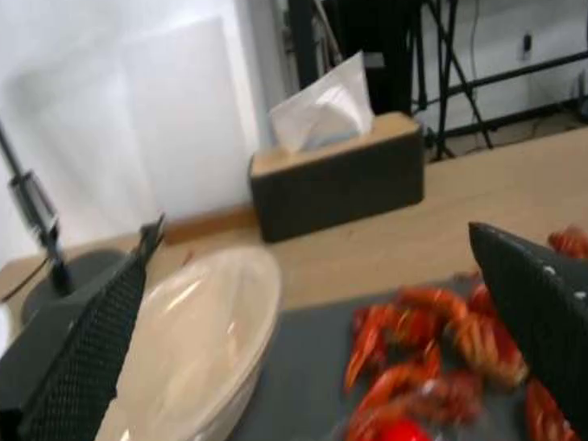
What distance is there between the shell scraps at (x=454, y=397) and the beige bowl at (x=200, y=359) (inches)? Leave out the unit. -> 8.0
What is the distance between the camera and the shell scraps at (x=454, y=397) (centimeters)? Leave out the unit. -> 26.7
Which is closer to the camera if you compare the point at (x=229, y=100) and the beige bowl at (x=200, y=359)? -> beige bowl at (x=200, y=359)
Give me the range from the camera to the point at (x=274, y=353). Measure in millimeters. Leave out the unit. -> 368
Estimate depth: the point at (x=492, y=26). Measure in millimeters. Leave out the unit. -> 2380
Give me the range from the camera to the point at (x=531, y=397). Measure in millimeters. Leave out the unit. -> 262
